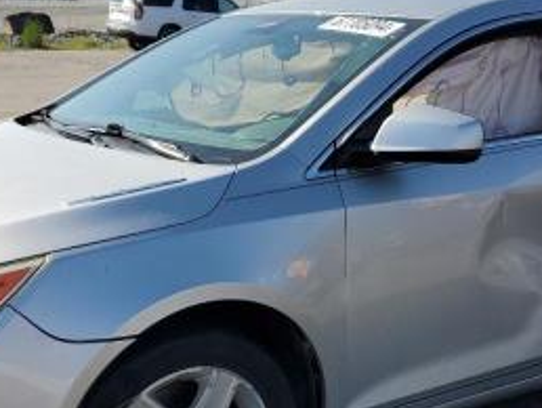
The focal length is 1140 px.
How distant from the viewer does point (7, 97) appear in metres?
17.6

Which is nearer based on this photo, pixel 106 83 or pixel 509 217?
pixel 509 217

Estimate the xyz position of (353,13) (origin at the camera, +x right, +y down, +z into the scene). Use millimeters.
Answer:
(306, -695, 4271)

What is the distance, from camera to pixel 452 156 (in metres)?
3.50

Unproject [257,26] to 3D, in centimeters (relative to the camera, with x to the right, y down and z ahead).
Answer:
(-5, -68, 448)

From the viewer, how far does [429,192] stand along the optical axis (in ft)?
12.1

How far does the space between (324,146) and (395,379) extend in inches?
31.1

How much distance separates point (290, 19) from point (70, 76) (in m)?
17.8

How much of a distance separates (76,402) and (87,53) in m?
26.9

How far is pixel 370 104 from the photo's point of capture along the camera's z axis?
12.1ft

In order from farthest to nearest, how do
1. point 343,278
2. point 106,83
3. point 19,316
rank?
point 106,83
point 343,278
point 19,316

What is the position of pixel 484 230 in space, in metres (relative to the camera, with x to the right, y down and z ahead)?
(0.71, 0.09, 3.80)

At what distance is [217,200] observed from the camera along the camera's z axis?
3.32m

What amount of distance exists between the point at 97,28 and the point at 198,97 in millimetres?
42274

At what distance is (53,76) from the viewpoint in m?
21.7

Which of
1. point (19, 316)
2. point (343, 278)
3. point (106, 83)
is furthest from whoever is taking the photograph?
point (106, 83)

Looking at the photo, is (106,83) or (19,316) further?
(106,83)

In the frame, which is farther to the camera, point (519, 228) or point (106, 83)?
point (106, 83)

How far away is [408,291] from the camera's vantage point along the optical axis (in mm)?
3630

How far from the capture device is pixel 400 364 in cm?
366

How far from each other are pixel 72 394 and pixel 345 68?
4.97ft

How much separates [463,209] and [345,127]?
1.62 ft

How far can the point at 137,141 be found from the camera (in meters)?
3.86
